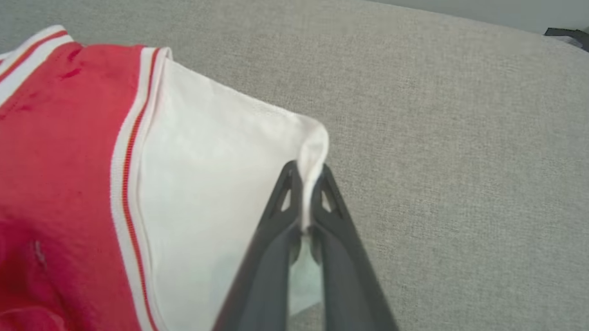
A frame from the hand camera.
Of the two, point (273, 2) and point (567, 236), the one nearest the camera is point (567, 236).
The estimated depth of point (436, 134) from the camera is 25 cm.
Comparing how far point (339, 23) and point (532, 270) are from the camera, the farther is point (339, 23).
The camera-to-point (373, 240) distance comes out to 22 cm.
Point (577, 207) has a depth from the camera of 24 cm.
